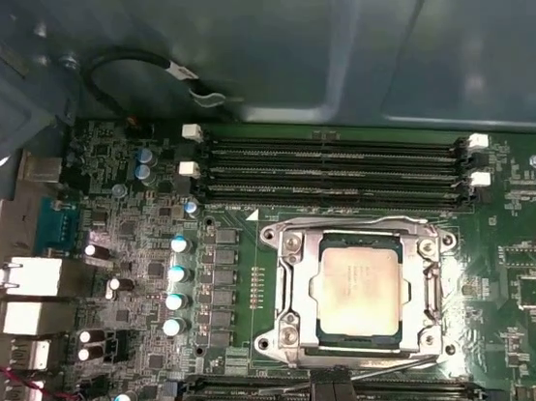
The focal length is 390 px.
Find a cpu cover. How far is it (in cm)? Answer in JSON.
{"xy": [293, 289], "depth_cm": 19.2}
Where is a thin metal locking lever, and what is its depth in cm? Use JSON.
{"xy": [396, 369], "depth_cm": 18.9}
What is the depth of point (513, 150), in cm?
21.3
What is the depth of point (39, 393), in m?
0.173
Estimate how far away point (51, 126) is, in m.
0.196
